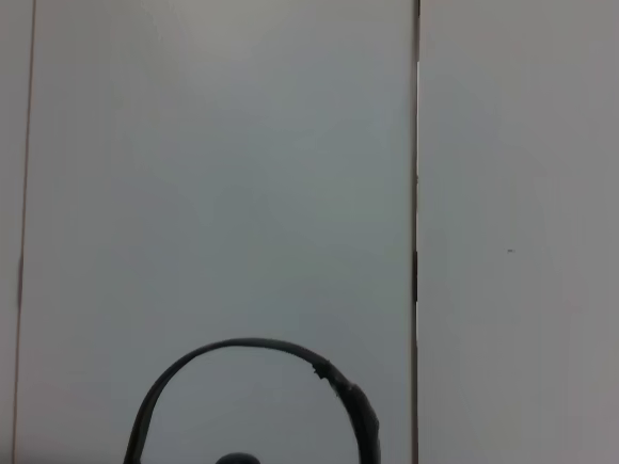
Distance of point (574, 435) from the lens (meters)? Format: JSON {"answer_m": 0.485}
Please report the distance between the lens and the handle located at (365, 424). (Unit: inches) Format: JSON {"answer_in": 20.9}
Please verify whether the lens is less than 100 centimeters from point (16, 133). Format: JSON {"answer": true}
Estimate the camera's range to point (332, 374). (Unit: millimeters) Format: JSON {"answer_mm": 546}
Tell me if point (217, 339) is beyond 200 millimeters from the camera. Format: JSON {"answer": true}
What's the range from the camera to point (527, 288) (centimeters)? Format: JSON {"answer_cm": 50.1}
